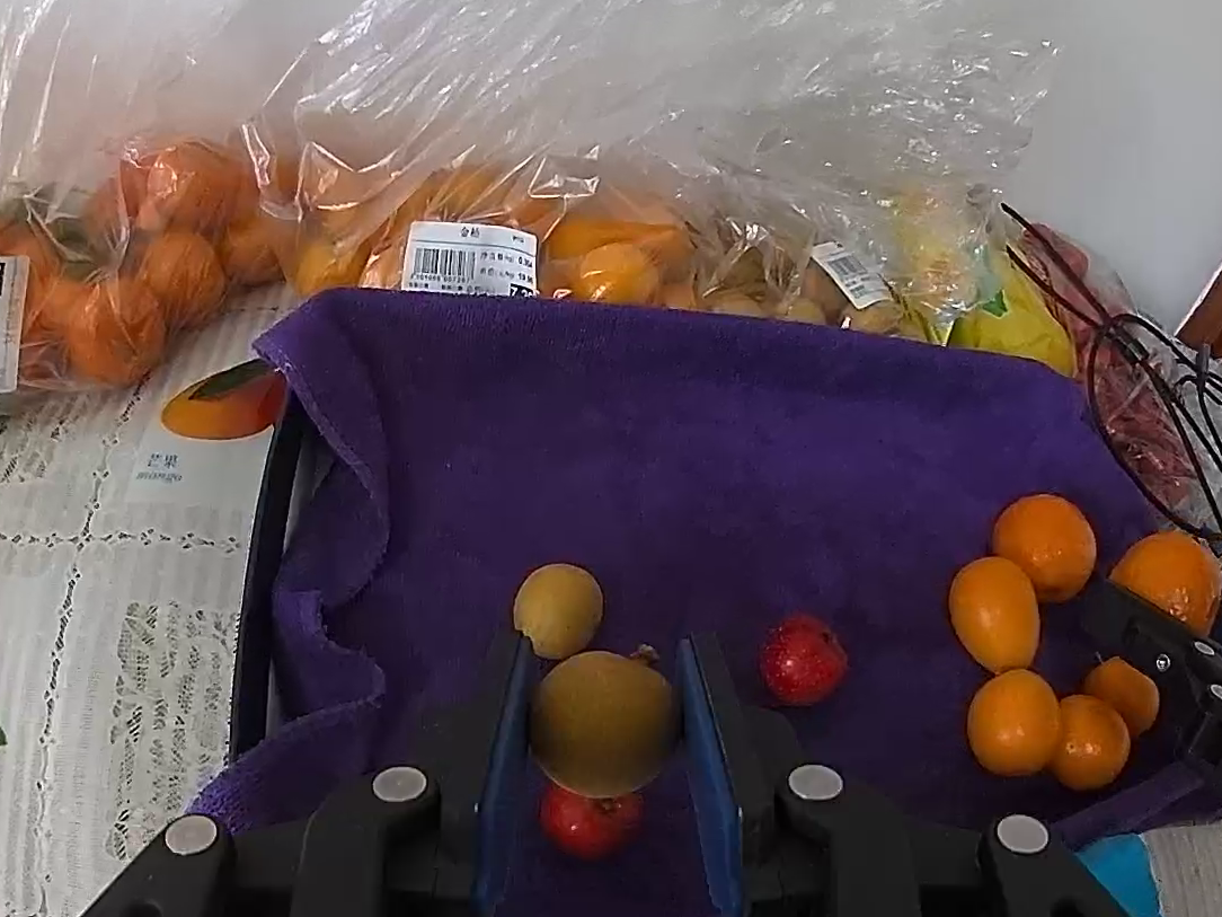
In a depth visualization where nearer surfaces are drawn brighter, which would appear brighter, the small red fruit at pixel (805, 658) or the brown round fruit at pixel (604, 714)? the brown round fruit
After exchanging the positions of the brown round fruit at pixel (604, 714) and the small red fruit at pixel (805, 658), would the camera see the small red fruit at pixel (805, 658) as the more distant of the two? no
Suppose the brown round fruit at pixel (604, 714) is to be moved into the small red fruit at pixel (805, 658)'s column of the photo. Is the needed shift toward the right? yes
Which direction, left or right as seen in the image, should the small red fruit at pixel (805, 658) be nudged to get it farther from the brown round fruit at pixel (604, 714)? right
